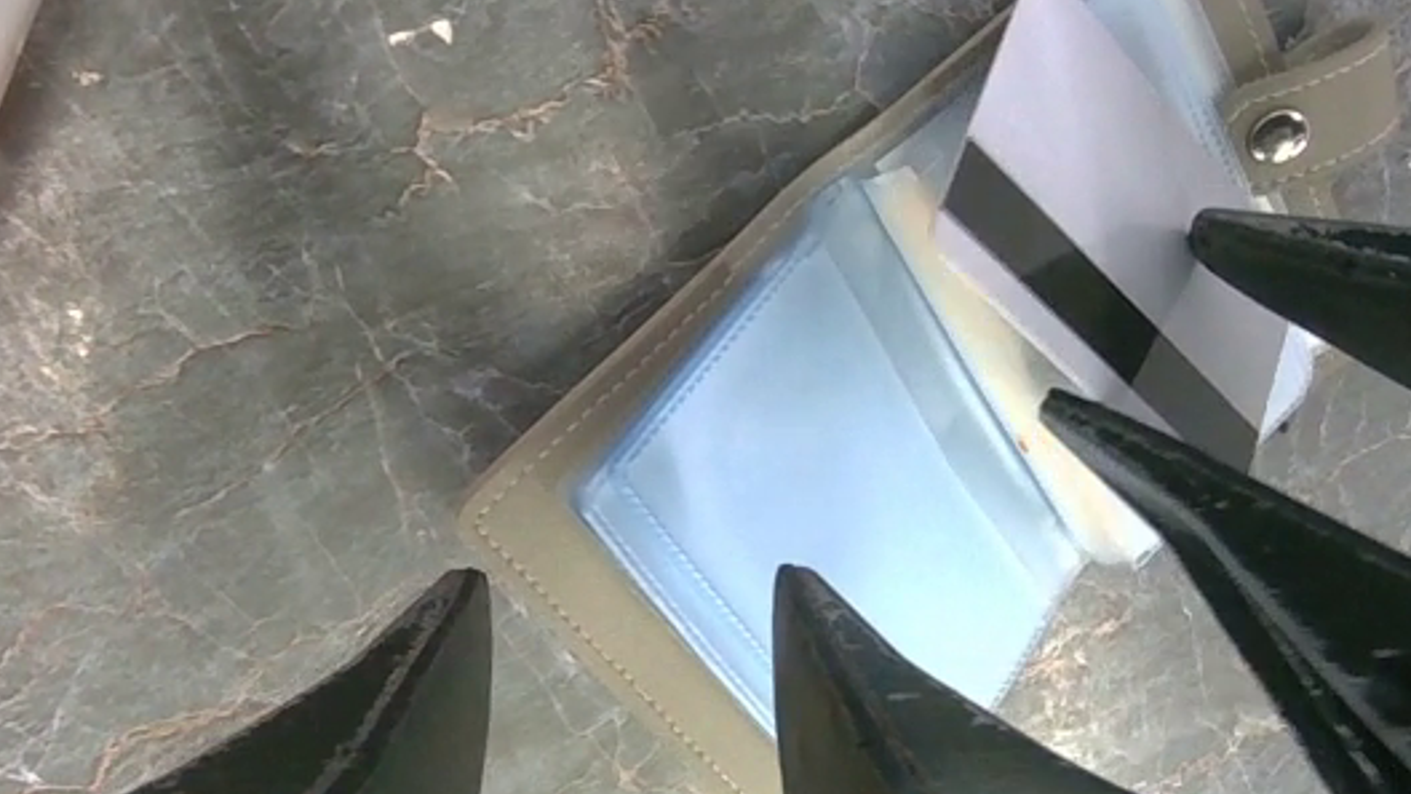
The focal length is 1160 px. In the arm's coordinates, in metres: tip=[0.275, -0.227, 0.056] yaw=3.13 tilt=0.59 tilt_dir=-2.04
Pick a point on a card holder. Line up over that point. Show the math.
Card holder: at (1305, 116)
Spot straight below the gripper: (596, 537)
Offset right in the image ≈ 0.132 m
Offset up in the image ≈ 0.053 m
Image right, in the arm's axes = (cos(yaw), sin(yaw)) = (cos(3.13), sin(3.13)) = (-1.000, 0.012)
Image up, in the arm's axes = (-sin(yaw), cos(yaw)) = (-0.012, -1.000)
Move = offset right × image right + offset up × image up = 0.132 × (-1.000, 0.012) + 0.053 × (-0.012, -1.000) = (-0.133, -0.051) m
New position = tip + move = (0.275, -0.227) + (-0.133, -0.051) = (0.142, -0.278) m
Distance to move = √((-0.133)² + (-0.051)²) = 0.142 m
Lined up before moving (within 0.02 m)? 0.142 ≥ 0.02, so no
